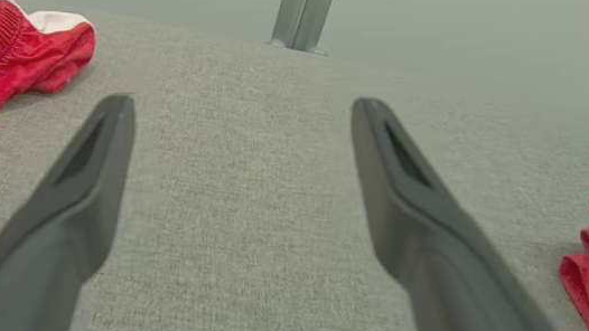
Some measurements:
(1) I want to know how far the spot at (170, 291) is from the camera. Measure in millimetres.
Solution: It's about 242mm away.
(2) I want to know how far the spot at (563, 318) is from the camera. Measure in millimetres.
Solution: It's about 295mm away.
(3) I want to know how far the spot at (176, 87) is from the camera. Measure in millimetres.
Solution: It's about 369mm away.
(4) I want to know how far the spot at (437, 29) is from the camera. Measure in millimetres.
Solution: It's about 847mm away.
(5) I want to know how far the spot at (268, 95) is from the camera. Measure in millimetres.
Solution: It's about 393mm away.
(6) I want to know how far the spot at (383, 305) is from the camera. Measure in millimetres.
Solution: It's about 271mm away.
